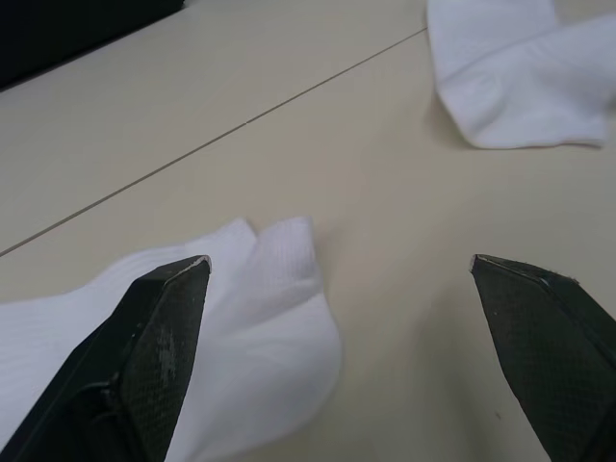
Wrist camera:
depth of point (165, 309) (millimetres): 69
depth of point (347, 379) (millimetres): 124
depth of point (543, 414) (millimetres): 72
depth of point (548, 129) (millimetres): 193
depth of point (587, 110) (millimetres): 192
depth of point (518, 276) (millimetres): 80
